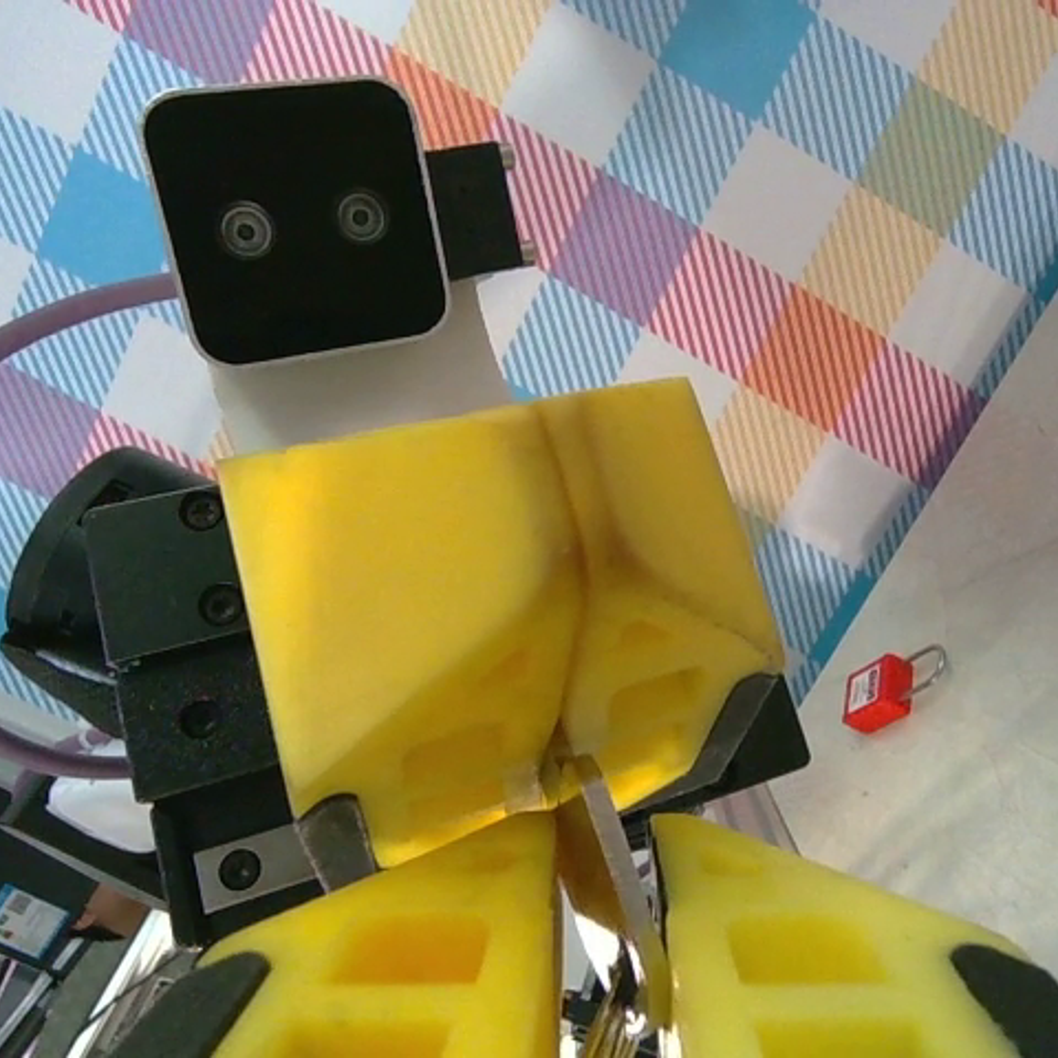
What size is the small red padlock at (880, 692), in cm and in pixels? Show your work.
Actual span ≈ 7.3 cm
Opposite edges: (845, 710), (946, 660)
Span in the image = √((946 − 845)² + (710 − 660)²) = 113 px
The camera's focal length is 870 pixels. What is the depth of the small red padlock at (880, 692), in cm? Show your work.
Distance from the camera = focal length × actual span / span in the image = 870 × 7.3 / 113 = 56.2 cm
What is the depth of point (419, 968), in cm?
7.1
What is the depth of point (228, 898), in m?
0.126
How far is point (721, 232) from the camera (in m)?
0.669
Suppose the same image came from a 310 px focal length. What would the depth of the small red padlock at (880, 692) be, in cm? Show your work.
Distance from the camera = focal length × actual span / span in the image = 310 × 7.3 / 113 = 20.0 cm
